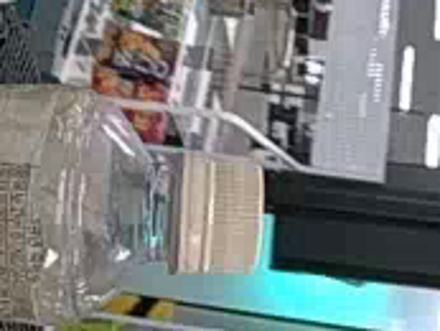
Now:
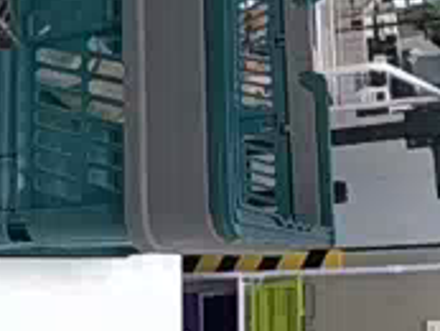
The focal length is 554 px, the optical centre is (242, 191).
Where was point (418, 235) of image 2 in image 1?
[254, 303]
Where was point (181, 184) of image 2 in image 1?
out of view
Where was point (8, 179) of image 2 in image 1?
out of view
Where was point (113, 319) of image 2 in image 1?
out of view
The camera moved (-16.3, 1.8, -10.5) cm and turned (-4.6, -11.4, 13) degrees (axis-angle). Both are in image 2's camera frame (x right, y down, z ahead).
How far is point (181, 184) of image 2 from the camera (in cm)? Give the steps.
Match in image 1: out of view, so can't triangulate
Depth ≈ 27.9 cm
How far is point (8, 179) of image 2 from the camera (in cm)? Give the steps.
Match in image 1: out of view, so can't triangulate
Depth ≈ 31.5 cm
